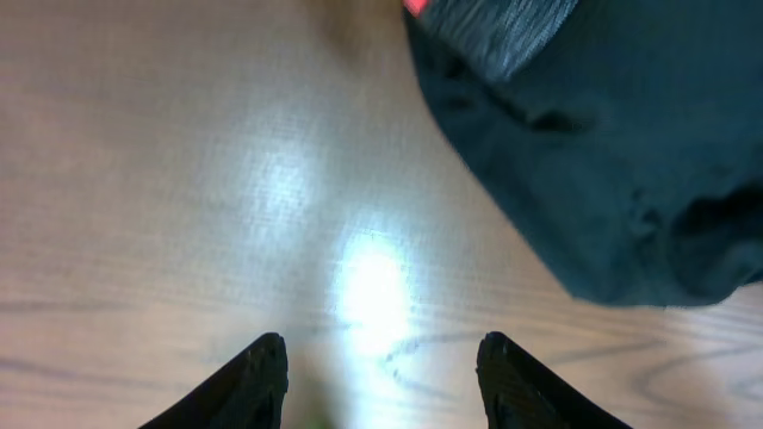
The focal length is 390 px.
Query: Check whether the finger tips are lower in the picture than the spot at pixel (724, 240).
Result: Yes.
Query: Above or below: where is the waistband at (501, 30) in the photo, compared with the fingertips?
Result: Above.
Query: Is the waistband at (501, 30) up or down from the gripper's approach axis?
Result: Up.
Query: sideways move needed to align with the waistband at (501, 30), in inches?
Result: 1.4 inches to the right.
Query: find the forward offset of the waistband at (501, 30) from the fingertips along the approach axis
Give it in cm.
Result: 5.3 centimetres.
